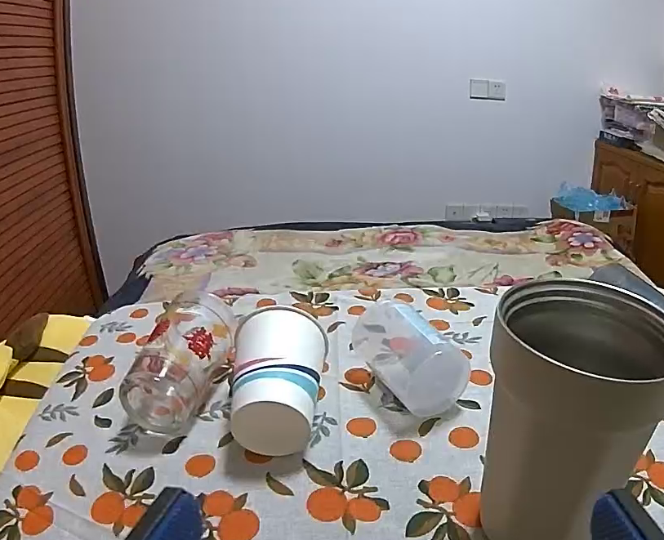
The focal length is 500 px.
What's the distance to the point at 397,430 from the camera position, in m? 0.328m
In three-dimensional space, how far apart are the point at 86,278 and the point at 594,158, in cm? 227.3cm
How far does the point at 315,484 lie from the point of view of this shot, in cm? 28.4cm
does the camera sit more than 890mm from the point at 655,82 yes
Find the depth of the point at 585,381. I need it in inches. 6.1in
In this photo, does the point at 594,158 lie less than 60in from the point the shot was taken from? no
